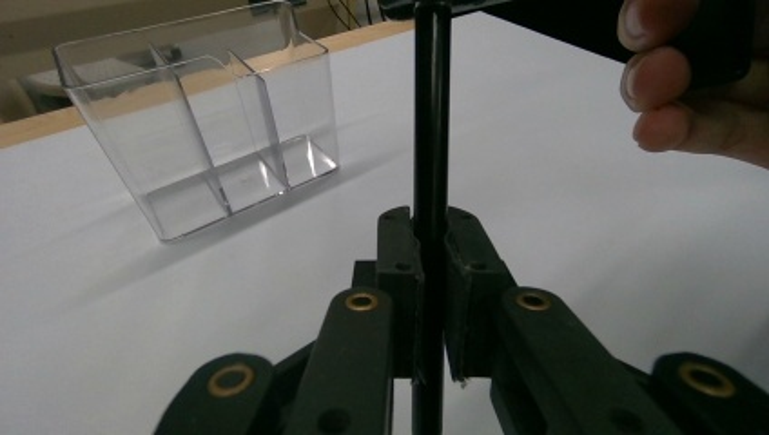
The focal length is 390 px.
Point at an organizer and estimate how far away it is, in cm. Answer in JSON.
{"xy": [202, 95], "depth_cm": 19.6}
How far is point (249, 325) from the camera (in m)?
0.196
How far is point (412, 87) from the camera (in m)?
0.375
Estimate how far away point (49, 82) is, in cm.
148.6
